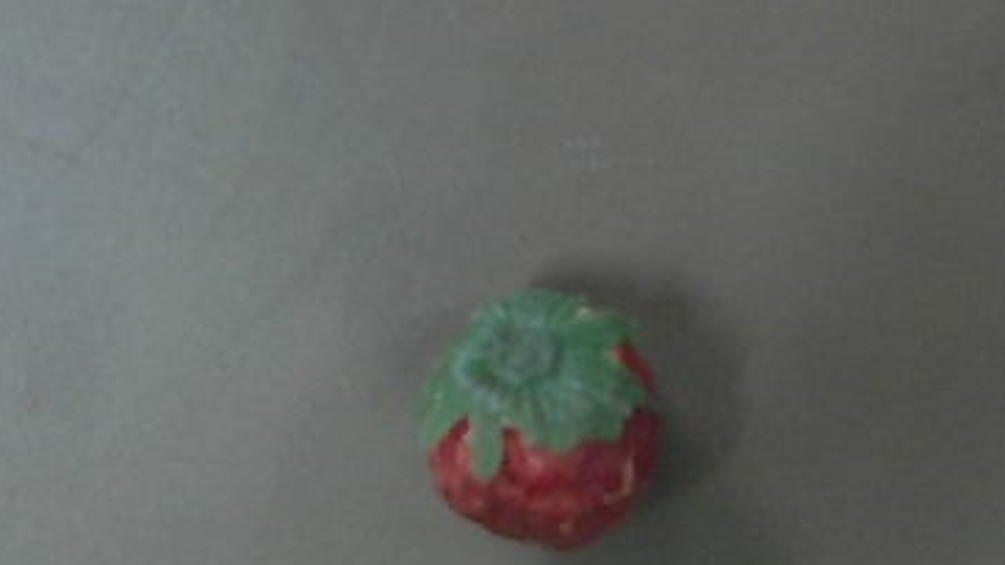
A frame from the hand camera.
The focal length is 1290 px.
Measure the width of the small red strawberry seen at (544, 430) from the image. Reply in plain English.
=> Maybe 0.03 metres.
